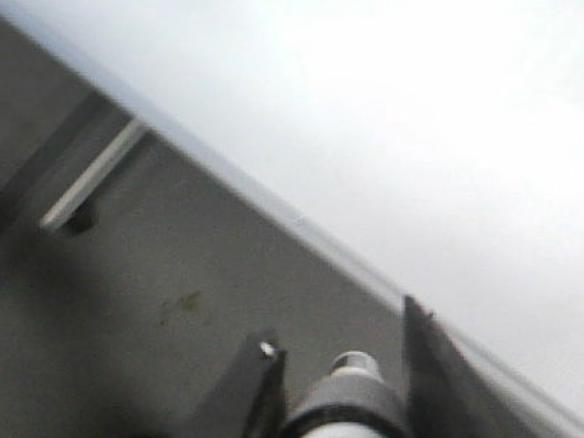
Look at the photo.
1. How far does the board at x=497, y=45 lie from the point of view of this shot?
31.4 cm
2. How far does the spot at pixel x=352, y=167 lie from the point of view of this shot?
41.7 cm
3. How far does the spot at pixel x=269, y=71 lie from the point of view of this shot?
42.1 cm
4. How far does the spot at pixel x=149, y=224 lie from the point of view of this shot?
124.7 cm
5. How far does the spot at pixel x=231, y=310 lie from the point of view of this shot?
116.6 cm
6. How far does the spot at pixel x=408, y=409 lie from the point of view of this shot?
9.0 cm
